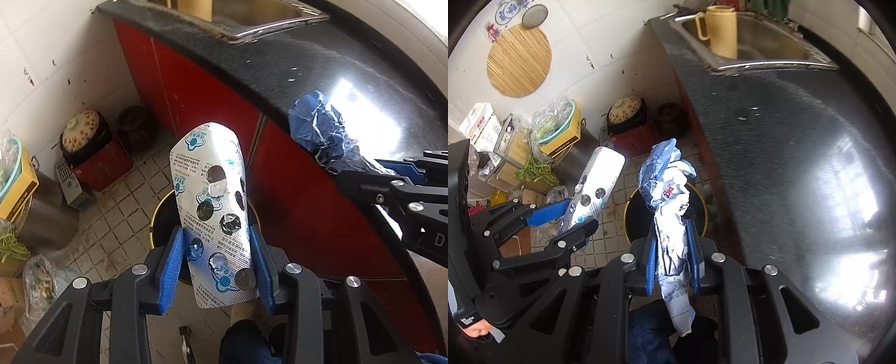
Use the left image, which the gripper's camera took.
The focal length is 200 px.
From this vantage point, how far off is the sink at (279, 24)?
The camera is separated from the sink at (279, 24) by 300 millimetres.

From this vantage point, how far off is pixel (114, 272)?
The camera is separated from pixel (114, 272) by 796 millimetres.

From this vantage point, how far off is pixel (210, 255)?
The camera is separated from pixel (210, 255) by 103 millimetres.

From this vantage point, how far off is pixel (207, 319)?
The camera is separated from pixel (207, 319) by 743 millimetres.

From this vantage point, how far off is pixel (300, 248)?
The camera is separated from pixel (300, 248) by 529 millimetres.

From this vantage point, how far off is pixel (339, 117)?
The camera is separated from pixel (339, 117) by 113 millimetres.

